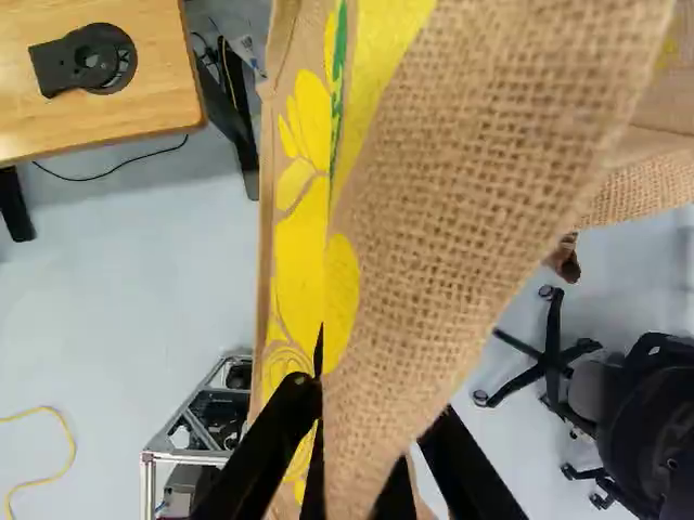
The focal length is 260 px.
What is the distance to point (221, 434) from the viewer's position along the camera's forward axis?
2.374ft

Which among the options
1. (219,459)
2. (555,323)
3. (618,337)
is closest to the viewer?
(219,459)

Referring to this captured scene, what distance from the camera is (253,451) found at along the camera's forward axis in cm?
9.3

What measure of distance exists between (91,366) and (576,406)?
1.944 metres

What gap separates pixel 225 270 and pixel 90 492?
1.212 m

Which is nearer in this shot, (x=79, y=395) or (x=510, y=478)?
(x=79, y=395)

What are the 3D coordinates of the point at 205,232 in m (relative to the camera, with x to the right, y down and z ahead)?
(-0.594, -0.148, 1.011)

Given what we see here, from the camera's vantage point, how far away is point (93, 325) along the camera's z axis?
1.001 m

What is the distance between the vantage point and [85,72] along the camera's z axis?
1.028 feet

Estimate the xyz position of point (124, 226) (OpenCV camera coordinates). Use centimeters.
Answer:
(-88.4, -16.4, 96.9)

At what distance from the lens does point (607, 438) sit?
0.743 m

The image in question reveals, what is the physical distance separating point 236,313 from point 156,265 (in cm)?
35.3

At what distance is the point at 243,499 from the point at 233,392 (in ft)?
2.824

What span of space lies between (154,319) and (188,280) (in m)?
0.212

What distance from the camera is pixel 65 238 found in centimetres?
94.2

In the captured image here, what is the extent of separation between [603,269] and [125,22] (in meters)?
1.903

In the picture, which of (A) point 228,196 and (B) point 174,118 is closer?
(B) point 174,118

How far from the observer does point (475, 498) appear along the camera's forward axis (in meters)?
0.080

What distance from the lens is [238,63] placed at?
0.911m

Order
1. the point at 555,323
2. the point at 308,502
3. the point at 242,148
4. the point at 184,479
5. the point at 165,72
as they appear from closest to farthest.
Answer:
the point at 308,502 → the point at 165,72 → the point at 184,479 → the point at 242,148 → the point at 555,323

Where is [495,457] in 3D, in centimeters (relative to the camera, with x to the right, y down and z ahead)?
(75.6, 103.0, 139.4)

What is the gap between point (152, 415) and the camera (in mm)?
1084

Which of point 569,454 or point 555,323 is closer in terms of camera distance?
point 555,323
